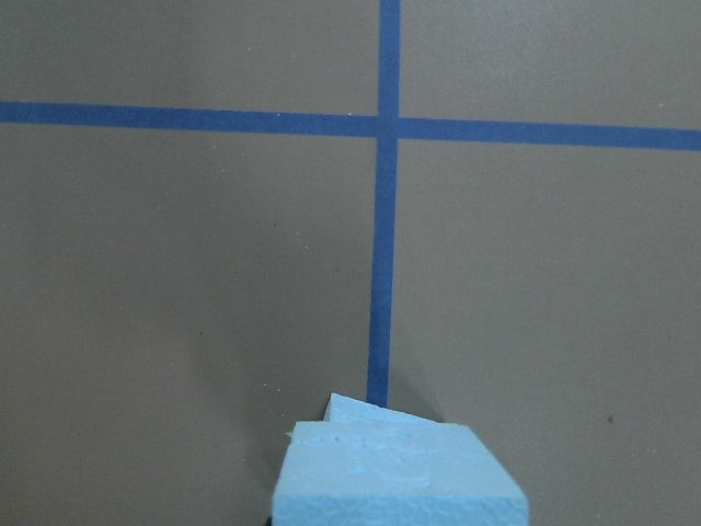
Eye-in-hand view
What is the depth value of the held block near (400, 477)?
11.7 cm
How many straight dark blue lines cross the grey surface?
There are two dark blue lines.
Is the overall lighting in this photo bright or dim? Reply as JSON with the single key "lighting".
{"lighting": "dim"}
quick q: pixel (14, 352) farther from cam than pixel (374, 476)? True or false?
true
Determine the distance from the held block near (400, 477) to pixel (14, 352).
20.8 cm
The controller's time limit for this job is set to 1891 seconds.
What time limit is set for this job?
1891 seconds
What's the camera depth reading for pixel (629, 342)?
24.2 cm
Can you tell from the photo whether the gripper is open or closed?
No, the gripper's fingers aren't clearly in view, so it can't be told whether it is open or closed.
